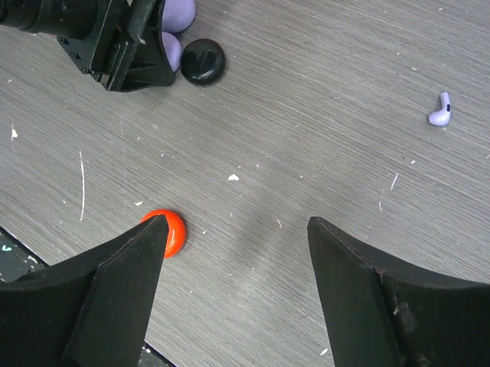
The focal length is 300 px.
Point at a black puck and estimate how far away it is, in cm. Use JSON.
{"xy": [203, 61], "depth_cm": 30.5}
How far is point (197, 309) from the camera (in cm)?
29.8
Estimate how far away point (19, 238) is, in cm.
34.4
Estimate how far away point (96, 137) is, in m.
0.34
